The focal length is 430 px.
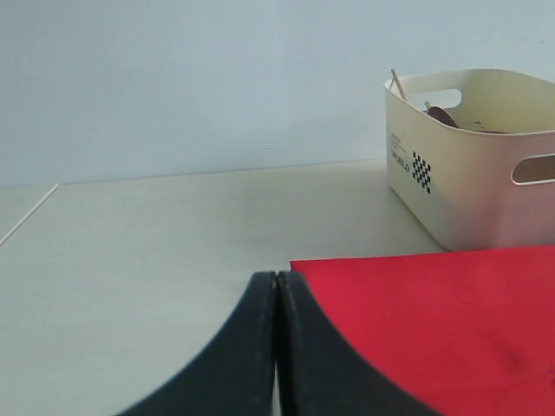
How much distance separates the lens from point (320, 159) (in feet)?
2.233

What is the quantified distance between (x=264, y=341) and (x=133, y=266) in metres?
0.428

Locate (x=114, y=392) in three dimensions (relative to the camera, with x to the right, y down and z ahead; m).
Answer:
(-0.124, 0.156, 0.331)

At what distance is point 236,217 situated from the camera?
555 millimetres

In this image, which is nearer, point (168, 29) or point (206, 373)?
point (206, 373)

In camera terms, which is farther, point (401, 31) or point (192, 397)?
point (401, 31)

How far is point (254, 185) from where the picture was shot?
632 millimetres

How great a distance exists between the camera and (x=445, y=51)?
1.973ft

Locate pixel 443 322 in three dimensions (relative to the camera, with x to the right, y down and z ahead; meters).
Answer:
(0.133, 0.107, 0.342)

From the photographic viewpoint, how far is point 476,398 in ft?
0.934

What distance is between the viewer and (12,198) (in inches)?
25.75

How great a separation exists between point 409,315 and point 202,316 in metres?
0.184

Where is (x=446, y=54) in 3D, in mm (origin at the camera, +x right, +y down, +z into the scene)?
(238, -189, 604)

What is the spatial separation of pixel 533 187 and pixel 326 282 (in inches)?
8.10

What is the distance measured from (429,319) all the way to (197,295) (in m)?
0.215

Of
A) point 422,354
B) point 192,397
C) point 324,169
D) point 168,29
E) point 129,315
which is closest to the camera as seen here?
point 192,397

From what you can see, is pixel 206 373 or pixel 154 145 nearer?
pixel 206 373

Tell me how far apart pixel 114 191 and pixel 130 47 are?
21.2 centimetres

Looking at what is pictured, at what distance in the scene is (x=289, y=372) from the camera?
79 mm

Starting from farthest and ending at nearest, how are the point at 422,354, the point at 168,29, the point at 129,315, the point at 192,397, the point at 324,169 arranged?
the point at 324,169, the point at 168,29, the point at 129,315, the point at 422,354, the point at 192,397

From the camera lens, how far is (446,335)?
331mm

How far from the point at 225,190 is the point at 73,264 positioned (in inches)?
8.85

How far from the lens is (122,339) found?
380 mm
